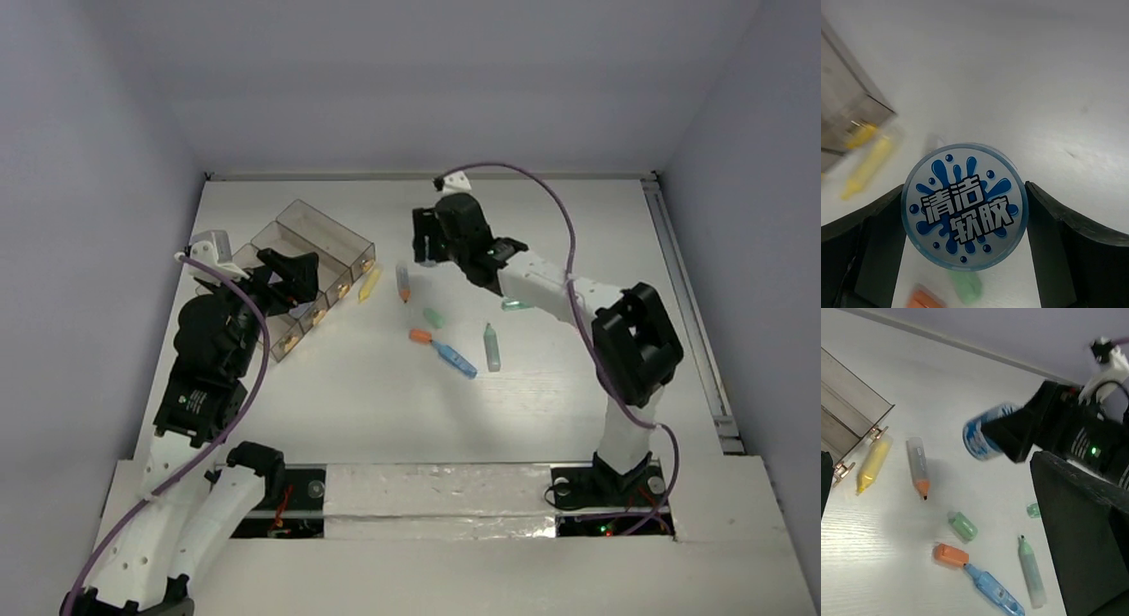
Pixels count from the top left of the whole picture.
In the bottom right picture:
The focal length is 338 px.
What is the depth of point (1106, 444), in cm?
33.7
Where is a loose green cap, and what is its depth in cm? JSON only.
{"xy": [964, 526], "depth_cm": 49.6}
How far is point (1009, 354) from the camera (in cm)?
84.3
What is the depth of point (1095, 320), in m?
0.781
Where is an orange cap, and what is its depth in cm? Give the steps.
Pixel: (950, 555)
Opposite edges: (934, 549), (966, 562)
Span in pixels = √((966 - 934)² + (562 - 549)²) = 35 px
True span ≈ 4.8 cm
Depth = focal length · true span / span in pixels = 338 · 4.8 / 35 = 46.4 cm
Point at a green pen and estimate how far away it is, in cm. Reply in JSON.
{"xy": [1031, 573], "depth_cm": 51.6}
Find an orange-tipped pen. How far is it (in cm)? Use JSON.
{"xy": [917, 465], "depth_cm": 51.4}
